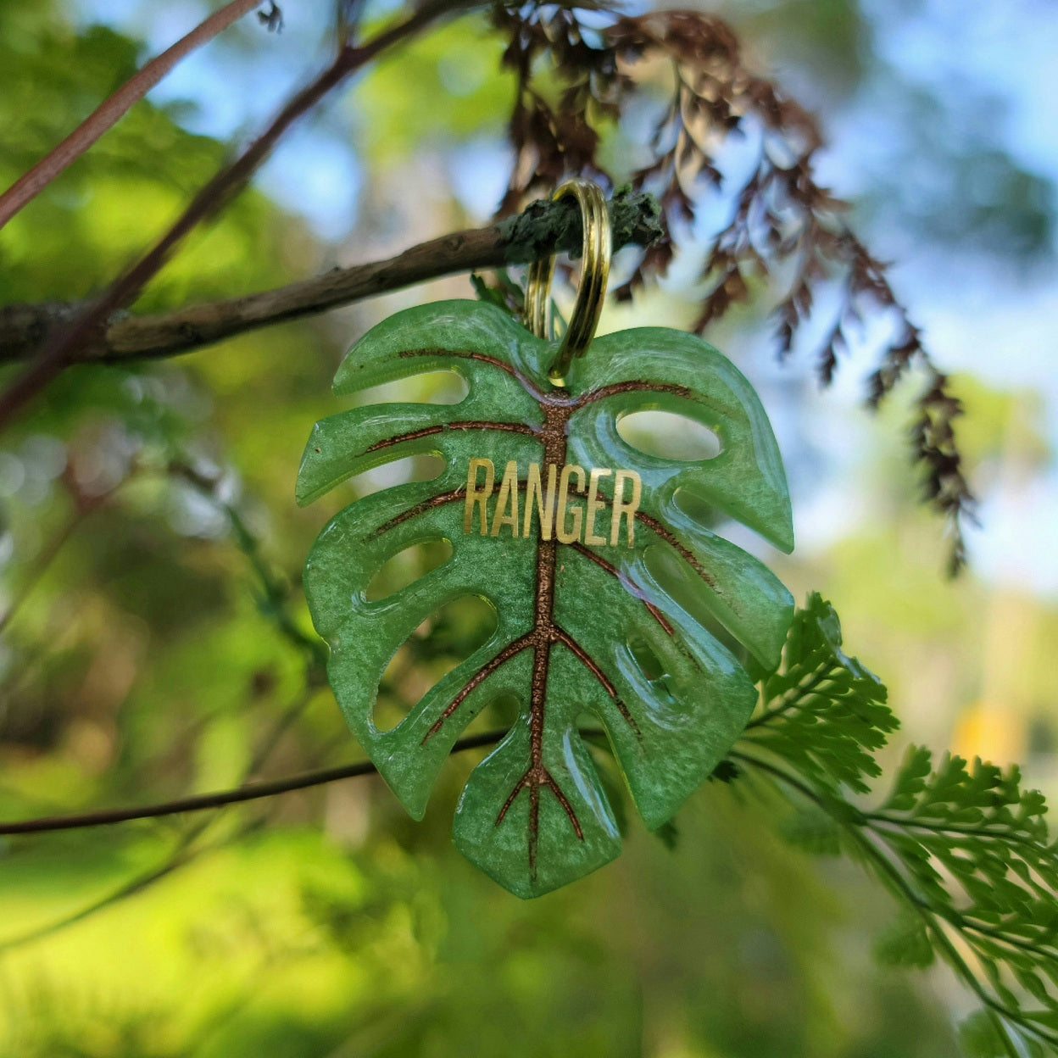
Question: What length does the metal keyring loop near (588,280) have? Report lengths in mm. A rough figure will do. Format: JSON
Answer: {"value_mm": 16}

Question: How wide does the monstera leaf pendant near (551,576) measure? Report lengths in mm. A rough figure will do. Format: JSON
Answer: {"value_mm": 37}

